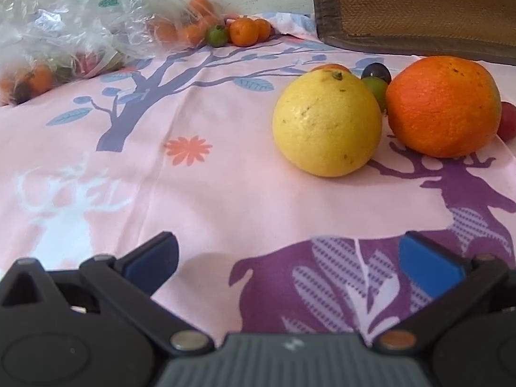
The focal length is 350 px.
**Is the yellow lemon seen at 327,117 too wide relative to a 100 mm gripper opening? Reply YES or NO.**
NO

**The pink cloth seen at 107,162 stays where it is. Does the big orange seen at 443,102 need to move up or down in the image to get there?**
Down

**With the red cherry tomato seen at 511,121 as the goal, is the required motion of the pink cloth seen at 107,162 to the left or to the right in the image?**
Right

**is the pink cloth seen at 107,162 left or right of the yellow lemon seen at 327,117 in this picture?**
Left

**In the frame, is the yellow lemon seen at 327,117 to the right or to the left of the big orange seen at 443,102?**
Left

